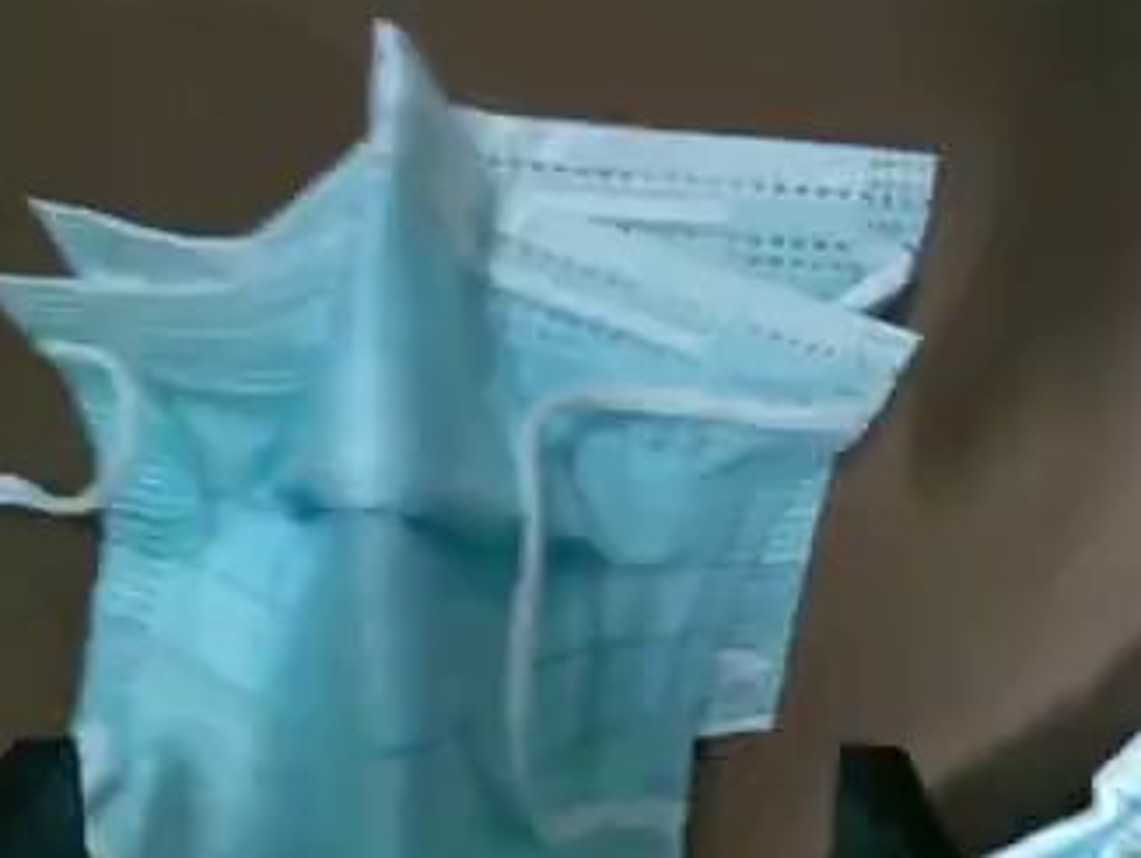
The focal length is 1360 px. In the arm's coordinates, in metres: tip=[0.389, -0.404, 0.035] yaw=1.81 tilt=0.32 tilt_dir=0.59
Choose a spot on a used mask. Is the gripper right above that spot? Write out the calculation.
Used mask: pixel (456, 478)
Going straight down, the gripper lands at: (461, 711)
Offset right in the image ~ 0.001 m
Offset up in the image ~ 0.025 m
Image right, in the arm's axes = (cos(yaw), sin(yaw)) = (cos(1.81), sin(1.81)) = (-0.237, 0.972)
Image up, in the arm's axes = (-sin(yaw), cos(yaw)) = (-0.972, -0.237)
Move = offset right * image right + offset up * image up = 0.001 * (-0.237, 0.972) + 0.025 * (-0.972, -0.237) = (-0.025, -0.005) m
Goal = tip + move = (0.389, -0.404) + (-0.025, -0.005) = (0.364, -0.409) m
Length of the move = sqrt((-0.025)**2 + (-0.005)**2) = 0.025 m
Lined up (within 0.02 m)? 0.025 >= 0.02, so no
